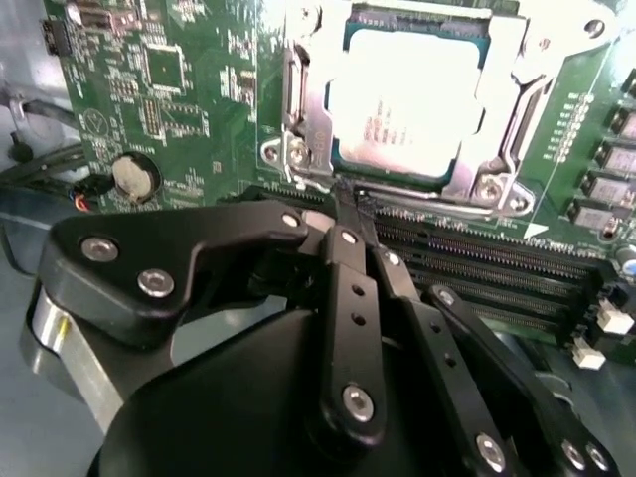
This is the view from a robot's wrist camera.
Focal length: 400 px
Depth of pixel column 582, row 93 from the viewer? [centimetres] 11.6 cm
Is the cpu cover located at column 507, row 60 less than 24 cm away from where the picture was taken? Yes
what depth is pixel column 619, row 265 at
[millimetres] 135 mm
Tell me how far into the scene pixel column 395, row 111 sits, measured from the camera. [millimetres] 127 mm
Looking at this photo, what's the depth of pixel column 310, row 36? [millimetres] 124 mm
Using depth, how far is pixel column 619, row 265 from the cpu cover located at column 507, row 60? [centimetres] 8.2 cm
